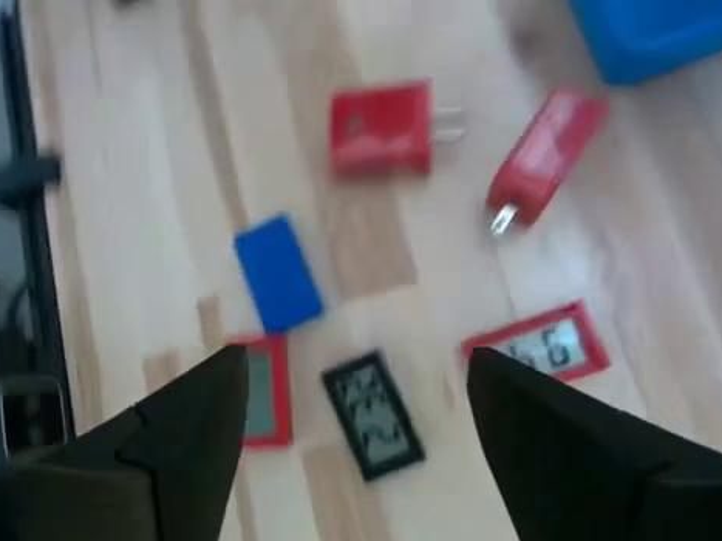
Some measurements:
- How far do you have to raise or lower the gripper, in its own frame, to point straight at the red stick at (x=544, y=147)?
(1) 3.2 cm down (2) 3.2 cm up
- (2)
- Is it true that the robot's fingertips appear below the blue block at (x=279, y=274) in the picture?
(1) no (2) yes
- (2)
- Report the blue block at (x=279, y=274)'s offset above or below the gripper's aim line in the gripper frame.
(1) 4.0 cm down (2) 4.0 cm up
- (1)
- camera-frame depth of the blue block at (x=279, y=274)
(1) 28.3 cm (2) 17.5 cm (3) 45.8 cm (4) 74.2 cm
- (1)
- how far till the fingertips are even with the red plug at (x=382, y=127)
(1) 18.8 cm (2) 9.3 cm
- (1)
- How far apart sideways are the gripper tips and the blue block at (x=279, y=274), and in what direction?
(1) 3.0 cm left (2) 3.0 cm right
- (1)
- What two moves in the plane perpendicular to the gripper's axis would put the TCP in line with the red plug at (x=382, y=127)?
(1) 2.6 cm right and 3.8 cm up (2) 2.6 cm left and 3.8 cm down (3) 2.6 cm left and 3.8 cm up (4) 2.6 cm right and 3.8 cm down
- (1)
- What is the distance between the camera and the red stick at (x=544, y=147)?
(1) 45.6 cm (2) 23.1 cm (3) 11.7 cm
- (2)
